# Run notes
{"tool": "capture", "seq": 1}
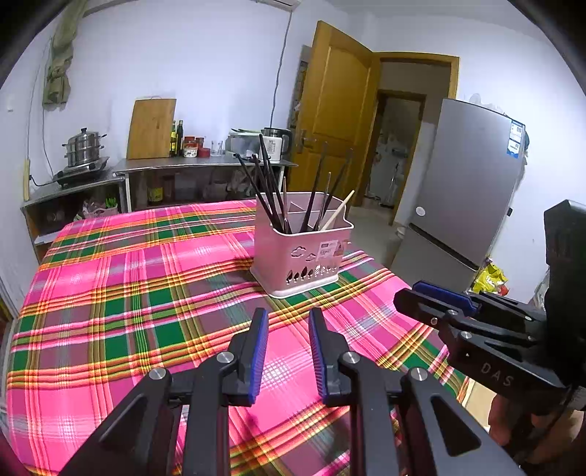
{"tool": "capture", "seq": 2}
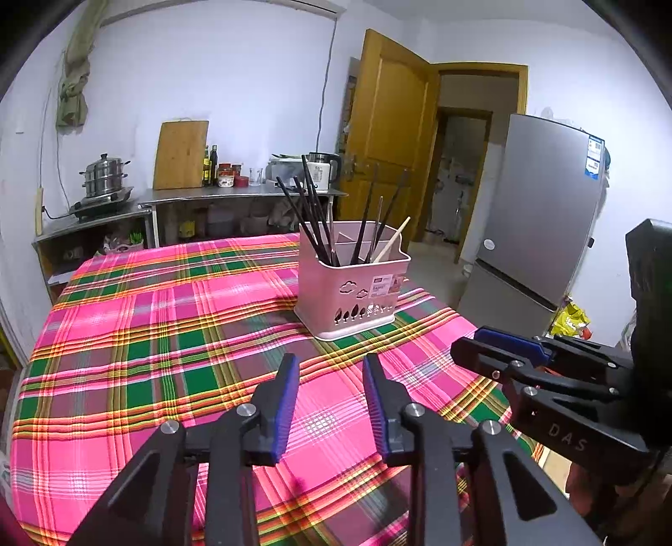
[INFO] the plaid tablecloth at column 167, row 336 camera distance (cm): 30.4
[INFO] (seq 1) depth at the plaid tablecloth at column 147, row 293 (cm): 30.1
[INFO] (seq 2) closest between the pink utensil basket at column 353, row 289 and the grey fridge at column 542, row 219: pink utensil basket
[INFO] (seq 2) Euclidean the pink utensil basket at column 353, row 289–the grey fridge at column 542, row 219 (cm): 101.5
